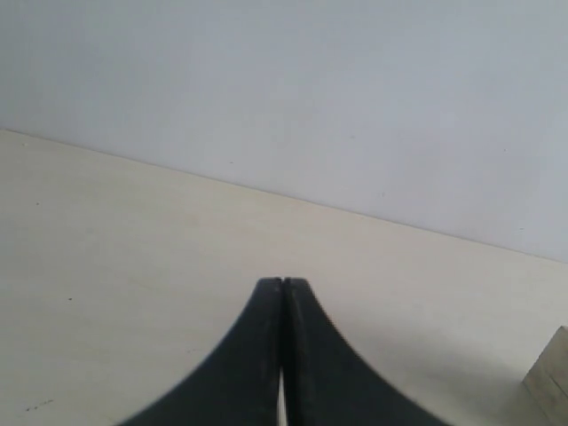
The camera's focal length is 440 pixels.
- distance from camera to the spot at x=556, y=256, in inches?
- 30.2 inches
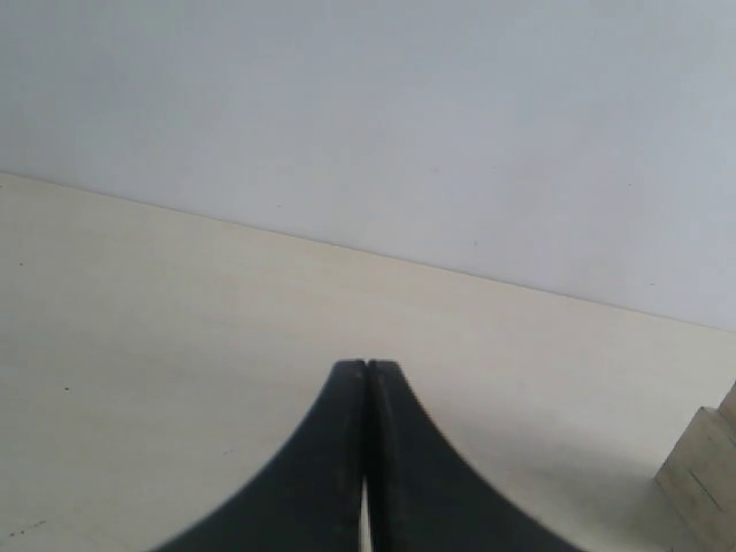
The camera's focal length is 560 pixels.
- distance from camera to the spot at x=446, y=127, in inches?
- 25.4 inches
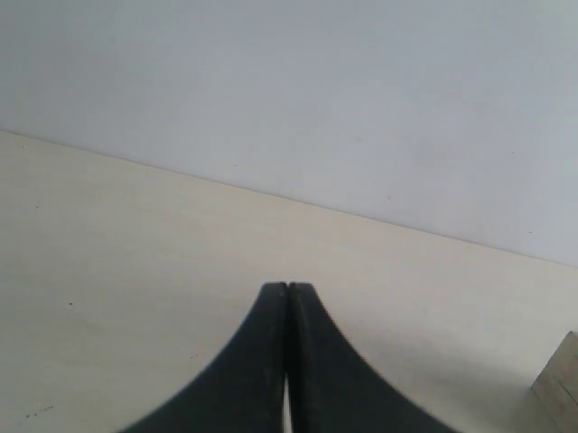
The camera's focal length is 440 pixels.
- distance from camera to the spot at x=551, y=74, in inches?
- 24.3 inches
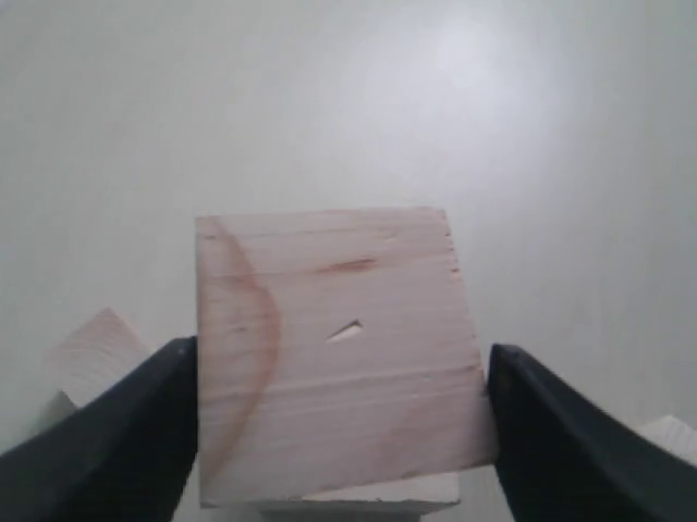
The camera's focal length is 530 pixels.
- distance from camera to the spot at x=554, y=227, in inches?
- 14.6 inches
